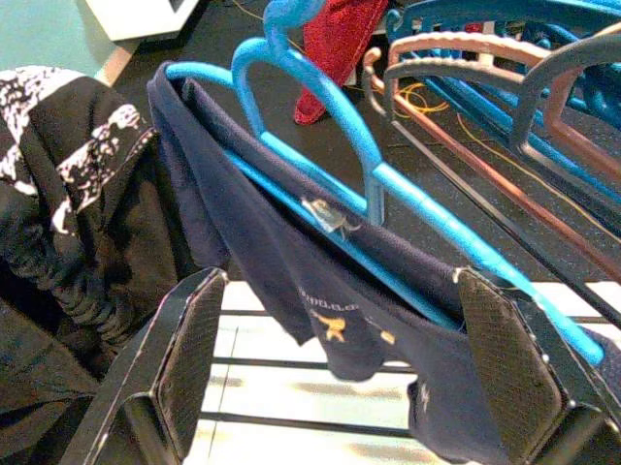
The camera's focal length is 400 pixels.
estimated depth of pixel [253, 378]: 89.1 cm
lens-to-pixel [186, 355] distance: 7.9 cm
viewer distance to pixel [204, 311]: 9.0 cm
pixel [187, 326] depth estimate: 8.1 cm
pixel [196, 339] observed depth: 8.4 cm
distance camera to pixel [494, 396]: 8.8 cm
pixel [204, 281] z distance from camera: 9.5 cm
